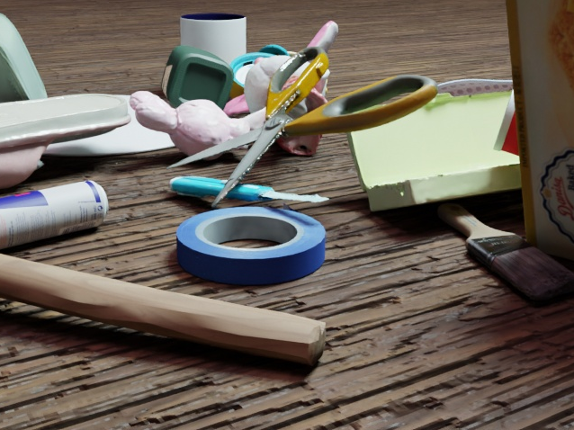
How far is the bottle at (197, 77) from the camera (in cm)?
90.0
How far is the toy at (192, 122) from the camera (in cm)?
73.6
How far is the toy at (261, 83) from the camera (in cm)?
81.1
